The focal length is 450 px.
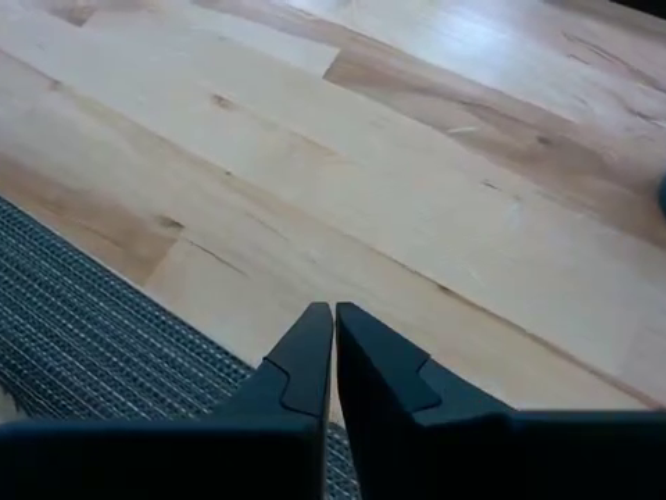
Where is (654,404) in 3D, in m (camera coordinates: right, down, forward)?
(0.171, 0.083, 0.252)

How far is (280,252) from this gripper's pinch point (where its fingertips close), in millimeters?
176

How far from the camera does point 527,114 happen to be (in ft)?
1.014

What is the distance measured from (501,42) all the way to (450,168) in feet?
0.356

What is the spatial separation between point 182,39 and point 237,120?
8.7 centimetres

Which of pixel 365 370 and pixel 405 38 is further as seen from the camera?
pixel 405 38

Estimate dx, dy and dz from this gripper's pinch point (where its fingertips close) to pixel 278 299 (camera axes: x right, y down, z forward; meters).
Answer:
(-0.036, 0.011, 0.162)

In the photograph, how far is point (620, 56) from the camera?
322mm

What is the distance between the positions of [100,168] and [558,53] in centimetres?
32.8

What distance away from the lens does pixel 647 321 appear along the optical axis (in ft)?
0.872

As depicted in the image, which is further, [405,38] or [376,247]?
[405,38]

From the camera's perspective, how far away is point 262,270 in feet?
0.911

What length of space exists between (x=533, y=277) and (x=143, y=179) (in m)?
0.256

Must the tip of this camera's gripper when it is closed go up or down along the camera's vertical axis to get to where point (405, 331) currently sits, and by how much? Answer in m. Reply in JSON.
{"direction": "down", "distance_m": 0.029}

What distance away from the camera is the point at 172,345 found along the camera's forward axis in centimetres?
26.3

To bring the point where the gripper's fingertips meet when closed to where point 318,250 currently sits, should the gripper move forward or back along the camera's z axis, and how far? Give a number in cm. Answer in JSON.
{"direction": "forward", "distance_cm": 17.1}

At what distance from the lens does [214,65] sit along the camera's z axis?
0.327 metres

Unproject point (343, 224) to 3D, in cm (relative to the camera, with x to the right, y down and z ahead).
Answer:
(0.6, -1.6, 28.6)

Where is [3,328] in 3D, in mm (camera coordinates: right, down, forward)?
(-206, 49, 267)

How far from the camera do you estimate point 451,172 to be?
11.66 inches

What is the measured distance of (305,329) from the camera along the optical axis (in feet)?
0.288

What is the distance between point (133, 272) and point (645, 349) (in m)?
0.302

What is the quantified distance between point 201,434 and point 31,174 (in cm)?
34.1

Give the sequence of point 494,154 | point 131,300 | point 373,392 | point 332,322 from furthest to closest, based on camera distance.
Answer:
point 494,154
point 131,300
point 332,322
point 373,392

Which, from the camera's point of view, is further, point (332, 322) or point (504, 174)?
point (504, 174)

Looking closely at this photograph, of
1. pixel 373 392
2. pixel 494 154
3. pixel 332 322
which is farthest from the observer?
pixel 494 154

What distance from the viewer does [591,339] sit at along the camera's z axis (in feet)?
0.863
